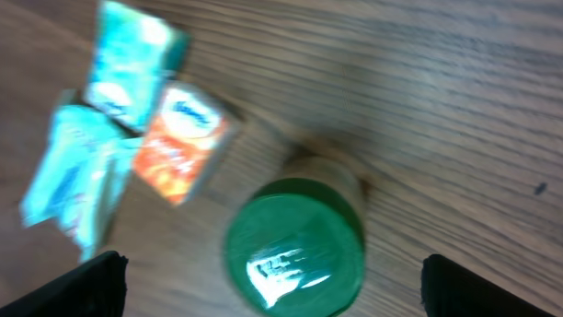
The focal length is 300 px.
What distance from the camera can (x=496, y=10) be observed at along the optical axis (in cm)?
16.5

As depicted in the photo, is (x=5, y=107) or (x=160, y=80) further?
(x=5, y=107)

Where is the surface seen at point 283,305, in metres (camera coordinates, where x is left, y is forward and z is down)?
(-0.001, 0.129, 0.064)

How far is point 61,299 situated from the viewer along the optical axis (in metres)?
0.064

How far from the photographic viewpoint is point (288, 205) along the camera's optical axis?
127 mm

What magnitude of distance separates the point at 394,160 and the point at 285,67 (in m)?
0.094

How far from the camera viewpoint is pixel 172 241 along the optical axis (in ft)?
0.823

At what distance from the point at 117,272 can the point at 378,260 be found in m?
0.175

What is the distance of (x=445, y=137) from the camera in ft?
0.605

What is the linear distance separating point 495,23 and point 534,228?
125mm

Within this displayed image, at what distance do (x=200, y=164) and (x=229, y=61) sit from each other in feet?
0.244

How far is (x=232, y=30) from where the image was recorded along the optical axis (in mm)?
203

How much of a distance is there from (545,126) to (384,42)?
0.104 metres

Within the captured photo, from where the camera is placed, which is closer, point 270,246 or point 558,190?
point 270,246

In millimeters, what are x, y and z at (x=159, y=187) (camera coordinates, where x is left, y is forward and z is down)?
(86, 211, 21)

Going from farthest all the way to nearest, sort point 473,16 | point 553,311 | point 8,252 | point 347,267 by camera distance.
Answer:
point 8,252 → point 553,311 → point 473,16 → point 347,267

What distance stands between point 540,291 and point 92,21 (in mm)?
367

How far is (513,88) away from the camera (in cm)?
17.1

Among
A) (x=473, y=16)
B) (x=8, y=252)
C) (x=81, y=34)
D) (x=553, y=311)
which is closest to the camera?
(x=473, y=16)

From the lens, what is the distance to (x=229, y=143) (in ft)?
0.710

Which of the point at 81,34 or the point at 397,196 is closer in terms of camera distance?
the point at 397,196

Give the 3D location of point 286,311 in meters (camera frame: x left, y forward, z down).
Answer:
(-0.002, 0.129, 0.066)

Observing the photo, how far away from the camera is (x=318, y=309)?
0.127 meters
